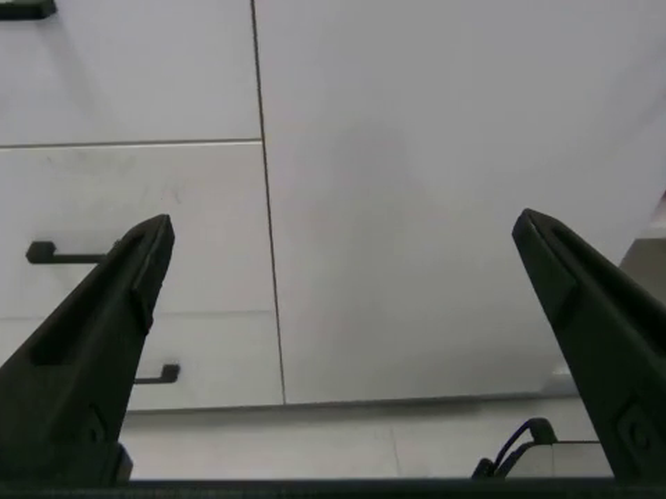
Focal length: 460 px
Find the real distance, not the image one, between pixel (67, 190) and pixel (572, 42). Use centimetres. 42.5 centimetres.
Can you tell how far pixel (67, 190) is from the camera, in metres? 0.398 metres.
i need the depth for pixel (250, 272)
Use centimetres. 47.4 centimetres.
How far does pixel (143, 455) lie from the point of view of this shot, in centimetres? 69.2 centimetres.
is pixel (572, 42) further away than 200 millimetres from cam Yes.
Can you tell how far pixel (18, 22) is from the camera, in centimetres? 31.1 centimetres.
